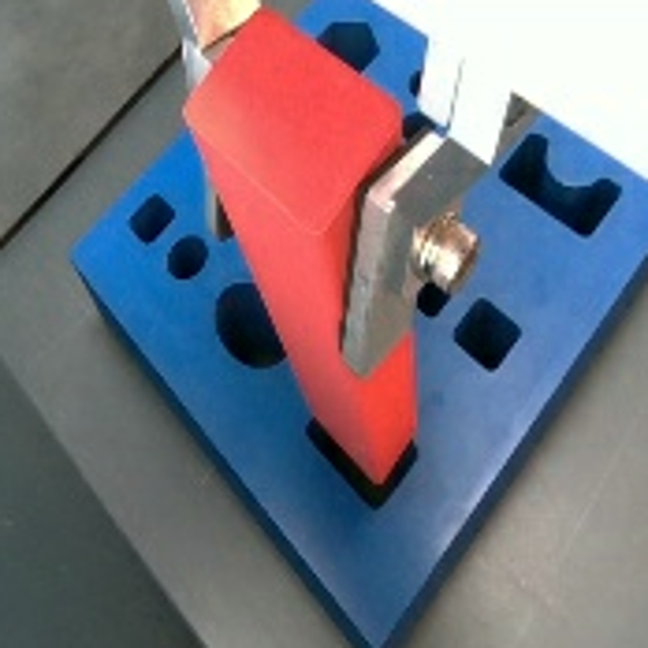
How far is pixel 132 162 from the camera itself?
416 mm

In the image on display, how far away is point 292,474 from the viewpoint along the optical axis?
0.818ft

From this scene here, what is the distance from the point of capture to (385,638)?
219 mm

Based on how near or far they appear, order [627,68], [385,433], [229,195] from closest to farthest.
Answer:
[627,68] < [229,195] < [385,433]

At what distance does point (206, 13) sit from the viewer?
0.428 feet

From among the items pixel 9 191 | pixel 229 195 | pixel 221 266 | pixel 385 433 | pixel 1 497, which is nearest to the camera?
pixel 229 195

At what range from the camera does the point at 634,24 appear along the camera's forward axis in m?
0.071

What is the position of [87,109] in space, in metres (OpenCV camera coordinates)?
(-0.173, -0.118, 0.421)

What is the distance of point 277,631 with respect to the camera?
0.268m

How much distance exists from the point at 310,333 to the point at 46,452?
21.0 centimetres

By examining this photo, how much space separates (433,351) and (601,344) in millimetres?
95

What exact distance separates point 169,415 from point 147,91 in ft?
0.715

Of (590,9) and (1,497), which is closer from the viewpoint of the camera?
(590,9)

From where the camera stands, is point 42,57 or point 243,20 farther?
point 42,57

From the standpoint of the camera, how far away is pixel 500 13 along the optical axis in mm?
81

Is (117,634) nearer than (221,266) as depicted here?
Yes

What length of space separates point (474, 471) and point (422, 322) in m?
0.058

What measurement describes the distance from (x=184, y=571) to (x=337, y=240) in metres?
0.213

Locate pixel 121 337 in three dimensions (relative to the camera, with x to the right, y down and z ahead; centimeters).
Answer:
(-11.7, 0.5, 32.7)

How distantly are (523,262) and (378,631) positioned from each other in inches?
5.74

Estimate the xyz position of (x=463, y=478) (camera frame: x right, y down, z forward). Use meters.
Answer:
(0.057, 0.048, 0.243)

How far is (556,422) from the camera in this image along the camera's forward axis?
0.302 meters

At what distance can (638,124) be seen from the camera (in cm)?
7.5
